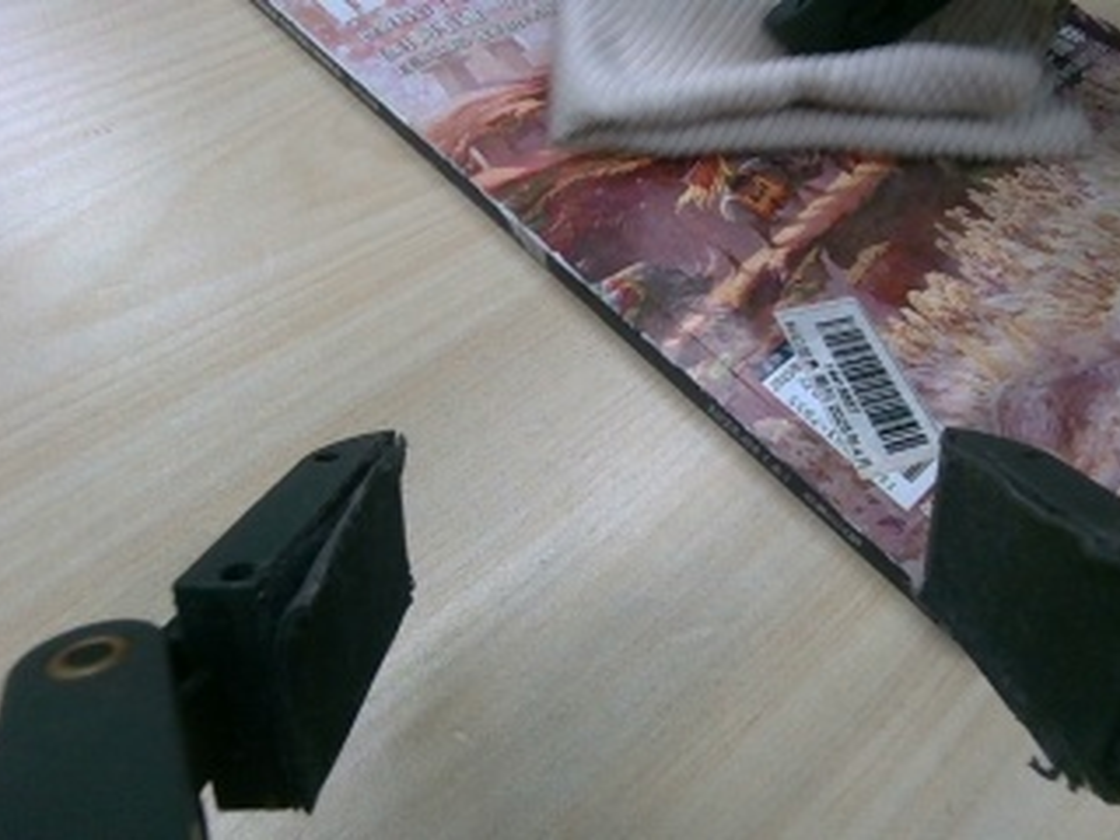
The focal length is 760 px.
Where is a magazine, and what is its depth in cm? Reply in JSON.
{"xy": [873, 299], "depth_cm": 16.2}
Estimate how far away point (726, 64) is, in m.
0.185
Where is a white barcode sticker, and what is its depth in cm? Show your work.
Pixel: (880, 418)
Edge pixels: (810, 310), (908, 467)
Span in pixels = √((908 - 810)² + (467 - 310)²) = 185 px
Physical span ≈ 3.8 cm
Depth = focal length × physical span / span in pixels = 760 × 3.8 / 185 = 15.6 cm
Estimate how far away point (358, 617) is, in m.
0.080
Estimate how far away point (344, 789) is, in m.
0.114
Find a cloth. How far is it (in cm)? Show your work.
Pixel: (677, 82)
Edge pixels: (551, 78), (1048, 78)
Span in pixels = 1048 - 551 = 497 px
Physical span ≈ 11.9 cm
Depth = focal length × physical span / span in pixels = 760 × 11.9 / 497 = 18.2 cm
